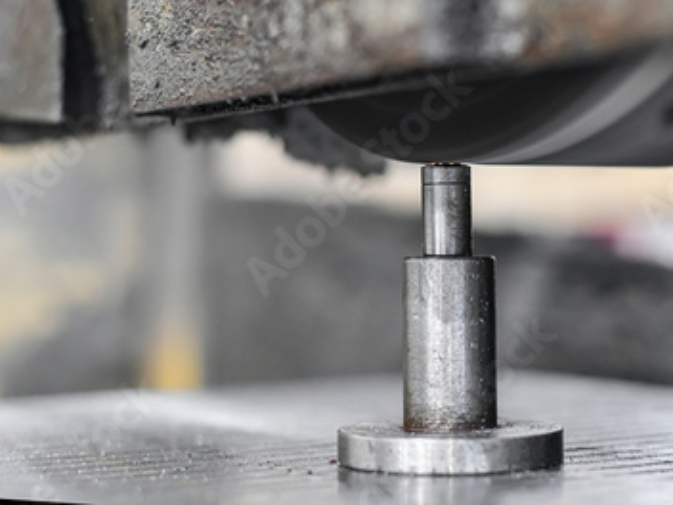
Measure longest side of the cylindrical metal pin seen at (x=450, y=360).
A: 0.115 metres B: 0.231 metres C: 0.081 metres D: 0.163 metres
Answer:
C
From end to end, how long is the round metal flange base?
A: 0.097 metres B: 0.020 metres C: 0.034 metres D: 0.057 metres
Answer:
D
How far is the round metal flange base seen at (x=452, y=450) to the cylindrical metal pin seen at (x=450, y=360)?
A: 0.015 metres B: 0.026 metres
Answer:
B
